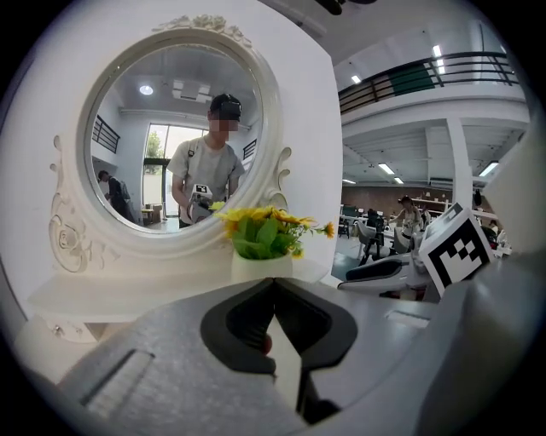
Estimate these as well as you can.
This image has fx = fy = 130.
Which is nearest the camera out of the surface at (x=235, y=233) and the surface at (x=227, y=203)?
the surface at (x=235, y=233)
Which is nearest the camera out of the surface at (x=322, y=242) and the surface at (x=190, y=277)?
the surface at (x=190, y=277)
Which is nearest the camera out of the surface at (x=350, y=141) and the surface at (x=171, y=285)?
the surface at (x=171, y=285)
distance the surface at (x=227, y=203) and the surface at (x=350, y=141)
about 134.0 in
